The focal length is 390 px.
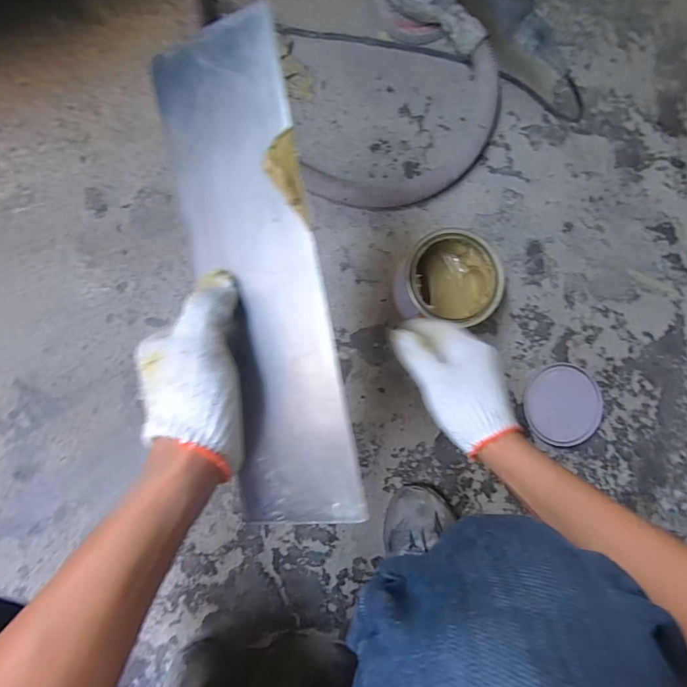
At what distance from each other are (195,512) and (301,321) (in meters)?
0.14

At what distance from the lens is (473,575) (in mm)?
175

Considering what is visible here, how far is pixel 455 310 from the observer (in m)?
0.61

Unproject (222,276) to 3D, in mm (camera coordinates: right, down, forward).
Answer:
(-84, -47, 275)

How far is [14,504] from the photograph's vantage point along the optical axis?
54.8 cm

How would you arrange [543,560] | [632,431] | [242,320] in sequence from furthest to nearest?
[632,431] > [242,320] > [543,560]

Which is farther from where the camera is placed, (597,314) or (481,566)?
(597,314)

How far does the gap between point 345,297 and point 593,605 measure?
0.48 meters

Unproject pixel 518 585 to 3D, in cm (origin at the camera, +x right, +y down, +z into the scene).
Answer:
(7.3, 10.0, 16.4)

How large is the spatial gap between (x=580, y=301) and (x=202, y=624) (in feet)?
2.42

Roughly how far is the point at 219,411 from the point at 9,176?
594mm

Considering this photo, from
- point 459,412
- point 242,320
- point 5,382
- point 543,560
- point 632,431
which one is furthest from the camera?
point 632,431

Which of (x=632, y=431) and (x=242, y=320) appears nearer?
(x=242, y=320)

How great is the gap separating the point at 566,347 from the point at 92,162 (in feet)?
2.56

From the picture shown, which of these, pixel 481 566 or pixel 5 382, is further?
pixel 5 382

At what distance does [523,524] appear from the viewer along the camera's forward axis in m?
0.20

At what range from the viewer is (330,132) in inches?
24.05

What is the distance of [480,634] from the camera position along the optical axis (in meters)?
0.15

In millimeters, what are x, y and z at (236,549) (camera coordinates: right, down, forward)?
(-150, 288, 559)

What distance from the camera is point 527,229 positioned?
2.056 ft

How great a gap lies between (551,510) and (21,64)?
876mm

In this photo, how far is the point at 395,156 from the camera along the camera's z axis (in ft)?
2.03

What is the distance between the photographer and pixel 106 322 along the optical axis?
1.877ft
